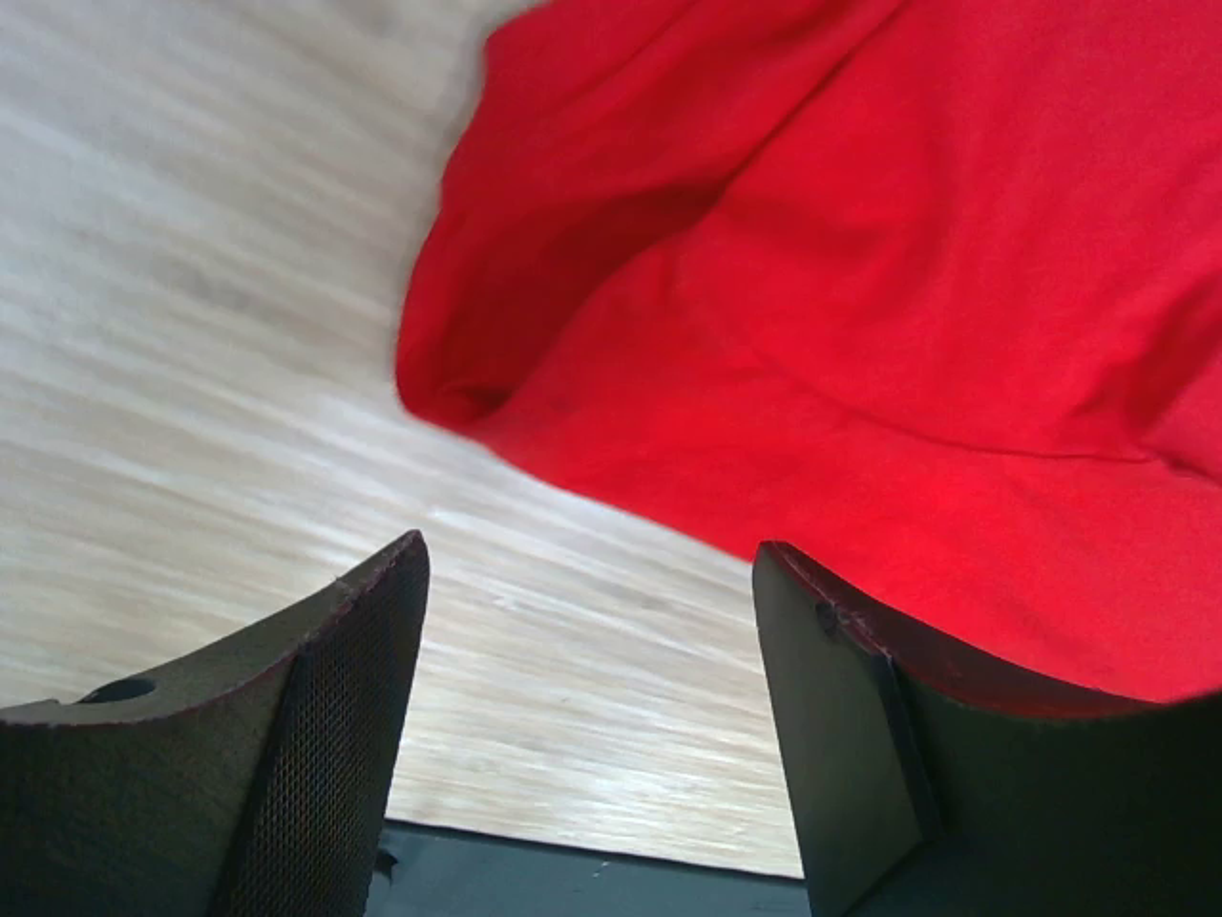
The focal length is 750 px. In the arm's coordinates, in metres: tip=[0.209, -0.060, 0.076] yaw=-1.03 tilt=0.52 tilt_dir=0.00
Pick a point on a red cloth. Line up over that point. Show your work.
Red cloth: at (846, 281)
Where the gripper would land: (539, 447)
Error right in the image ≈ 0.087 m
Error up in the image ≈ 0.038 m
Image right, in the arm's axes = (cos(yaw), sin(yaw)) = (cos(-1.03), sin(-1.03)) = (0.515, -0.857)
Image up, in the arm's axes = (-sin(yaw), cos(yaw)) = (0.857, 0.515)
Move = error right * image right + error up * image up = 0.087 * (0.515, -0.857) + 0.038 * (0.857, 0.515) = (0.077, -0.055) m
New position = tip + move = (0.209, -0.060) + (0.077, -0.055) = (0.286, -0.115) m
Length of the move = sqrt(0.077^2 + (-0.055)^2) = 0.095 m
Already lined up (within 0.02 m)? 0.095 >= 0.02, so no
